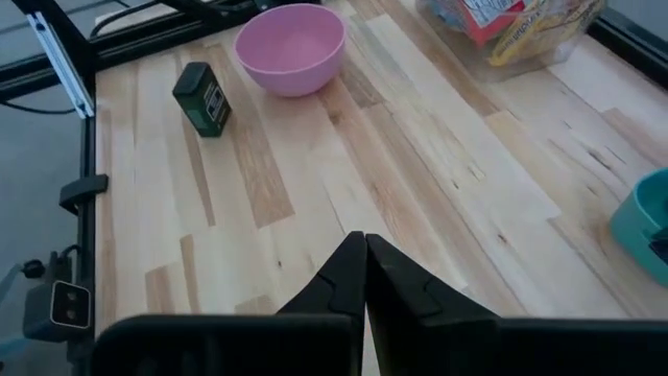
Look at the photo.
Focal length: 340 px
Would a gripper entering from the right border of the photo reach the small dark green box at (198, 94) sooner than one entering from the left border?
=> no
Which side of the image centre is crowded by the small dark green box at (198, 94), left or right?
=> left
